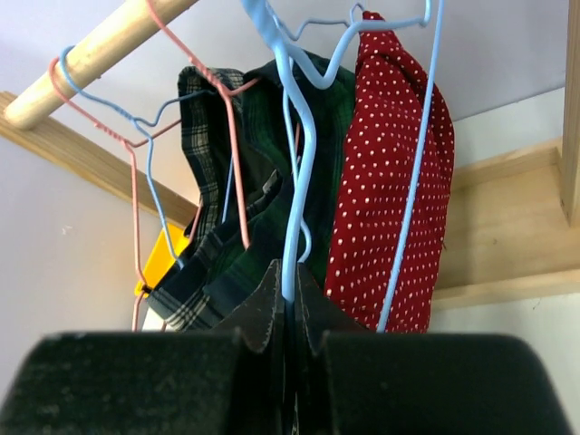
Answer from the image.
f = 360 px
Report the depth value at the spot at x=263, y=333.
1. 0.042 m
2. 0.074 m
2
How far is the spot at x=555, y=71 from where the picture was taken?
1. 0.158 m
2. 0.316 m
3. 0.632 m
3
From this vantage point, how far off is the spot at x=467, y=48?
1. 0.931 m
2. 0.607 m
2
